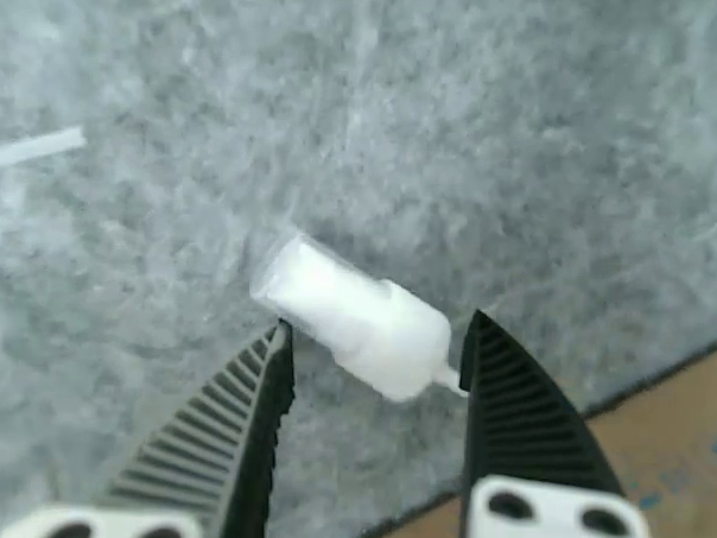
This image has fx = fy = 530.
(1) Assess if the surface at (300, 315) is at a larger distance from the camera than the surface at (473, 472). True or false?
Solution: True.
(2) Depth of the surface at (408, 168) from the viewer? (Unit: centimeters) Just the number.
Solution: 12.6
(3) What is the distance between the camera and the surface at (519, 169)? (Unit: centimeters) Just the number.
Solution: 12.9
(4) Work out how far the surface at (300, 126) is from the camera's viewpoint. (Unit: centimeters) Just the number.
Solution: 12.0
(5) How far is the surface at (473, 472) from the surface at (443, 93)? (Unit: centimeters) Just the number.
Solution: 8.0
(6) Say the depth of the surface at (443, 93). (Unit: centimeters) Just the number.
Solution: 12.1
